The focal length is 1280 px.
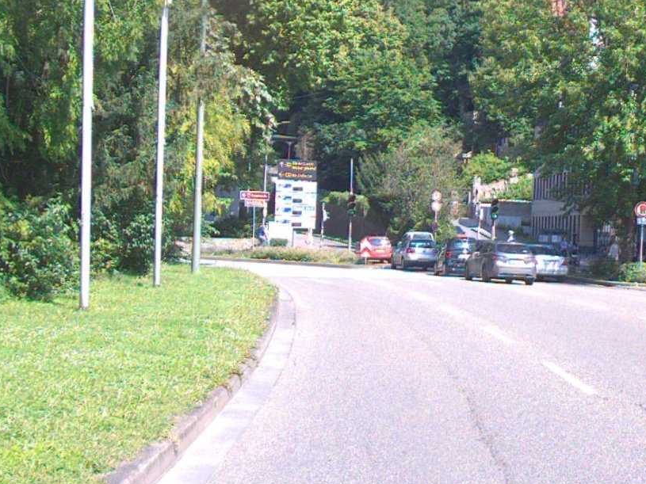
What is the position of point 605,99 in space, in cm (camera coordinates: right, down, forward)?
(1079, -521, 4822)

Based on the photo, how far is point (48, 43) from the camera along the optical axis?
2296 cm

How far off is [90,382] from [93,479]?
3841 mm

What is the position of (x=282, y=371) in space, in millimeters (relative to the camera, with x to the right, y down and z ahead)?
(-432, 1346, 14131)

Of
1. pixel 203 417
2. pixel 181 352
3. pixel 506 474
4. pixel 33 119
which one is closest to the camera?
pixel 506 474

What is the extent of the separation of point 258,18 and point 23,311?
2445 inches

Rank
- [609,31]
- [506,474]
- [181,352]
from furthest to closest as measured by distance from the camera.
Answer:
[609,31] → [181,352] → [506,474]

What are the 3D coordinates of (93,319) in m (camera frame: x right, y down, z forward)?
(-3.23, 1.05, 18.59)

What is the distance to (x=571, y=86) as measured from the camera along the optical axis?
47.7m

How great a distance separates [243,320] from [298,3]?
61836 millimetres

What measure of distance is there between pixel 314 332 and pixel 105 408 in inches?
403

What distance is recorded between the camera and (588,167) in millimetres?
49293

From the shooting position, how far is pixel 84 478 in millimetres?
7152

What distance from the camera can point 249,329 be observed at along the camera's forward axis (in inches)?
708

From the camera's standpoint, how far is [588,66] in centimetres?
4900

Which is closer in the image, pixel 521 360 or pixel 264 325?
pixel 521 360

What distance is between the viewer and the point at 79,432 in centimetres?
836

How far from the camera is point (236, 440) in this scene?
962 centimetres

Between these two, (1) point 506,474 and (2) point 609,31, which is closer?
(1) point 506,474

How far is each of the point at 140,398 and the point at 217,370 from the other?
2.07 meters

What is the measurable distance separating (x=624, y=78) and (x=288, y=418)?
38.5 meters

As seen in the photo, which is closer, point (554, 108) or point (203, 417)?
point (203, 417)

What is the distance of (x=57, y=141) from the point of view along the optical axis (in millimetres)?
21640
